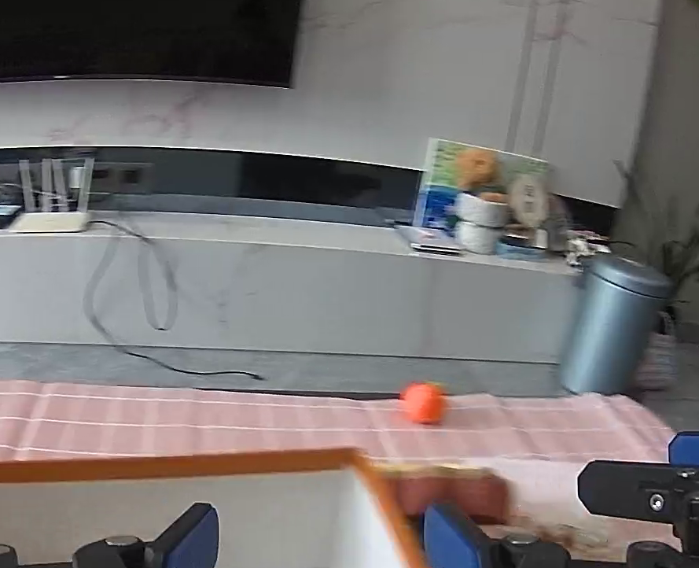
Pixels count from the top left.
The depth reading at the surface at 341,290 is 1.56 m.
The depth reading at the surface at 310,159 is 1.69 m.
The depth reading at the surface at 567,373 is 1.67 m.
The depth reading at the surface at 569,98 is 1.76 m.
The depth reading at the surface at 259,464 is 0.34 m.
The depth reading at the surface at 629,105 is 1.80 m.
